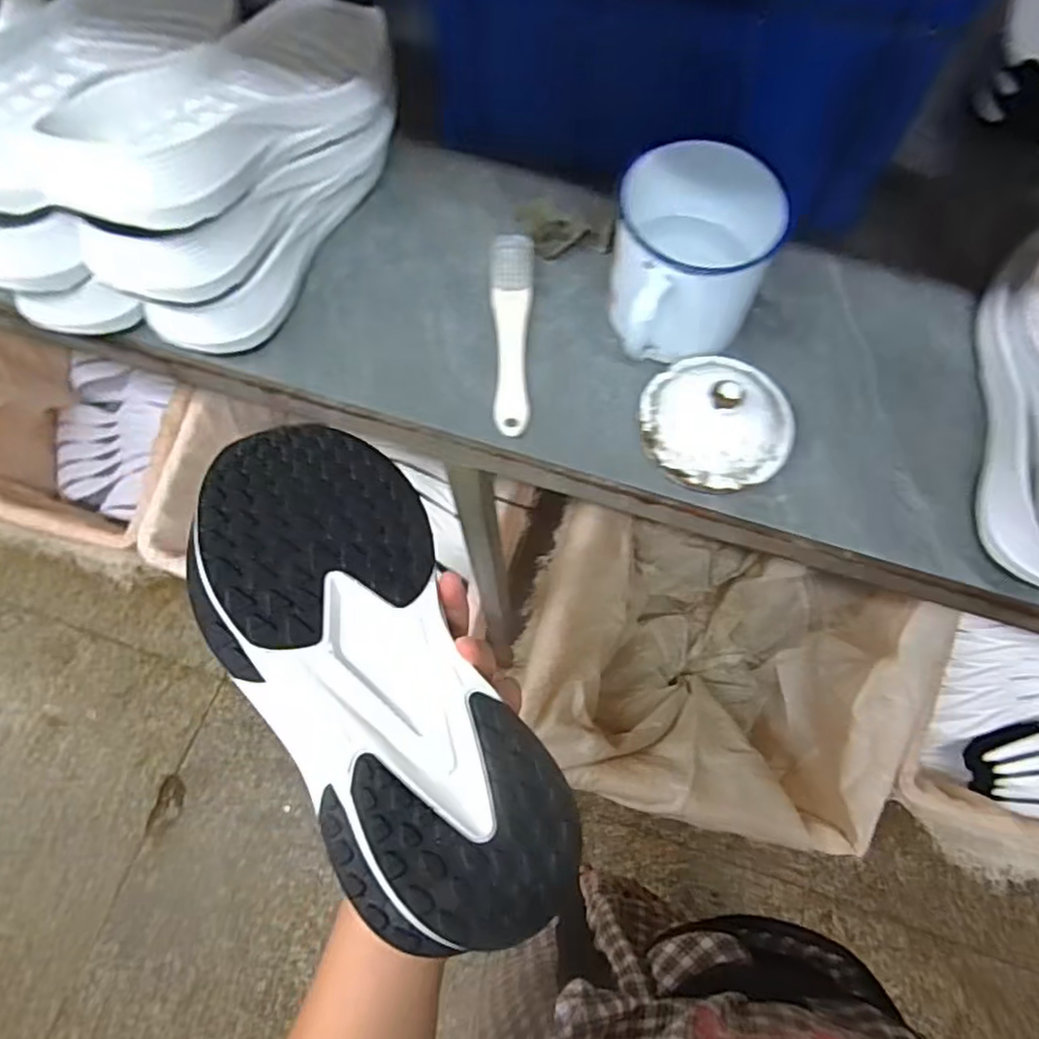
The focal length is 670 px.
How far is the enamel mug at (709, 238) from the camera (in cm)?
44.5
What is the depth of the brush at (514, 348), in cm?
48.2
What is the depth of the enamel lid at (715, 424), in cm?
45.1
